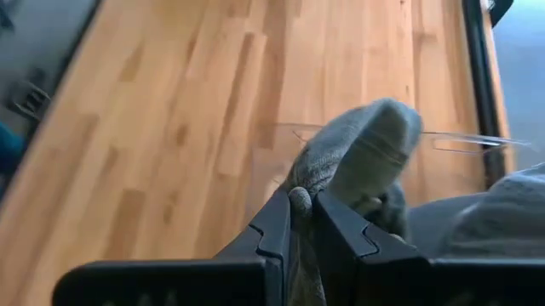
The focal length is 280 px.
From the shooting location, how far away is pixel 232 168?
0.430m

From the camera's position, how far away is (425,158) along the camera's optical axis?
0.421 metres

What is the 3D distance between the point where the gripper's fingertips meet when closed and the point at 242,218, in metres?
0.309

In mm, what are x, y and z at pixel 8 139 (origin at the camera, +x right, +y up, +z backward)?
(-463, 24, -468)

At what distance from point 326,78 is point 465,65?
24.5 centimetres

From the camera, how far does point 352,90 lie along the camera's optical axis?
1.544ft

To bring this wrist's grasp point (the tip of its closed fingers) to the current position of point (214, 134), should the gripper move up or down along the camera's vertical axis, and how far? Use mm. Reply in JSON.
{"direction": "up", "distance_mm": 50}

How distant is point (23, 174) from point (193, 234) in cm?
31.0

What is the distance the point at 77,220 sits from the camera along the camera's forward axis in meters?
0.412

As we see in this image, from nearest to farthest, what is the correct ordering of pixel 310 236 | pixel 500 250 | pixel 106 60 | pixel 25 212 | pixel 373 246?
1. pixel 373 246
2. pixel 310 236
3. pixel 500 250
4. pixel 25 212
5. pixel 106 60

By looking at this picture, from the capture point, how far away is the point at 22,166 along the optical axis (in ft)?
1.473

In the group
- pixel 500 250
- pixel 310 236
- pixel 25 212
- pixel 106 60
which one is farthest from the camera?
pixel 106 60

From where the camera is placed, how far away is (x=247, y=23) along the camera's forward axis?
1.753ft

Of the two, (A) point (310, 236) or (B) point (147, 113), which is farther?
(B) point (147, 113)

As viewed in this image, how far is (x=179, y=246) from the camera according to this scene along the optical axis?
39.2 centimetres

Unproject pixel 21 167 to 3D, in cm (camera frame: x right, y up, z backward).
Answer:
(-42.3, -2.2, -44.9)

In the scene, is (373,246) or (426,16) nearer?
(373,246)

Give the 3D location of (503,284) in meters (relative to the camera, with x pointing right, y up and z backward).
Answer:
(0.029, -0.017, -0.034)

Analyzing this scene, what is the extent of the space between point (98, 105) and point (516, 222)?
0.597 m

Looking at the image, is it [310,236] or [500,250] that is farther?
[500,250]

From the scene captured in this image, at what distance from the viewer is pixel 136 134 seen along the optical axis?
0.460 metres

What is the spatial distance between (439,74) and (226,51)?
386 mm

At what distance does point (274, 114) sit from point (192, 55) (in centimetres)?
20.1

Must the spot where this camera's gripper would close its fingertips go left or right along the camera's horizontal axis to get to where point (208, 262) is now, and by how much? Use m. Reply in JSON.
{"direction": "left", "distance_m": 0.019}

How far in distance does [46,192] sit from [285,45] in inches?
18.61

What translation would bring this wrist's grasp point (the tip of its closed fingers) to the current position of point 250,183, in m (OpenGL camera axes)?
(-0.050, -0.027, -0.312)

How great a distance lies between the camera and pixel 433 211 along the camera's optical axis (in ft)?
1.131
